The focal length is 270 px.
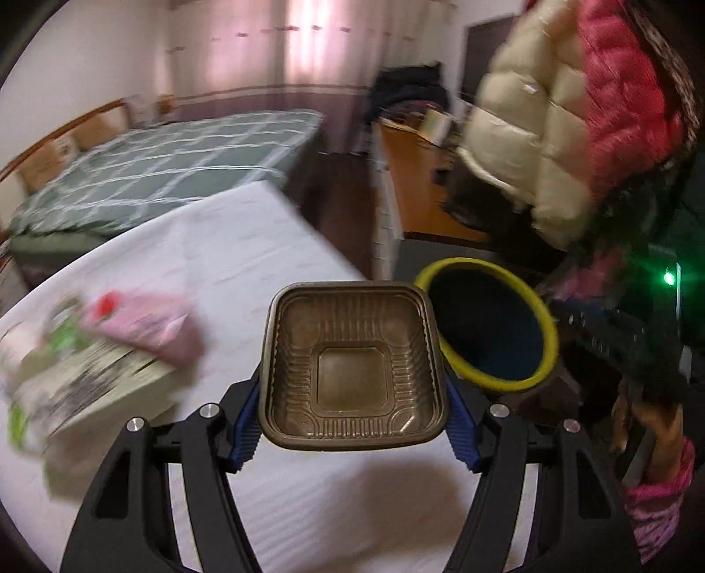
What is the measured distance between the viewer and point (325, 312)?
0.118 meters

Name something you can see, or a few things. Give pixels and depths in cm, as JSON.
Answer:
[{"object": "white speckled tablecloth", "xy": [247, 260], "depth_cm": 29.8}, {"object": "brown ribbed plastic food tray", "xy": [353, 366], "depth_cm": 11.2}, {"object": "pink packet", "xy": [144, 321], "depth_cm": 18.1}]

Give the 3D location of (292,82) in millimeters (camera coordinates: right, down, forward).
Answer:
(-593, -2143, 2129)

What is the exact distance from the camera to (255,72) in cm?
201.0

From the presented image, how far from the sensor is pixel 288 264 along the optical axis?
0.301 metres

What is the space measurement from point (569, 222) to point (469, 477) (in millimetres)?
370

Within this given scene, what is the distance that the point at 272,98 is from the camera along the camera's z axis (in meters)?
2.232

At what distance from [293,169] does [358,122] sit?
177.1 centimetres

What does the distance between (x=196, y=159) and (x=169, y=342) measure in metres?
1.208

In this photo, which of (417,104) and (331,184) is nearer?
(417,104)

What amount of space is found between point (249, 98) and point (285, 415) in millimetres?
3159

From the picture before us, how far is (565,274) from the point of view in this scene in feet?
1.167

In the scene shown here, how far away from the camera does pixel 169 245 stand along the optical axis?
0.957 ft

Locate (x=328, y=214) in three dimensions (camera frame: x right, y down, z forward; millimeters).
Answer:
(-152, -547, 1888)

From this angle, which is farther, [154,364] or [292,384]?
[154,364]

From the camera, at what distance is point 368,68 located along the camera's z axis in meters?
2.013

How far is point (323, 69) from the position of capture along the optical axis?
204.1cm

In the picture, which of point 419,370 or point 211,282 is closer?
point 419,370
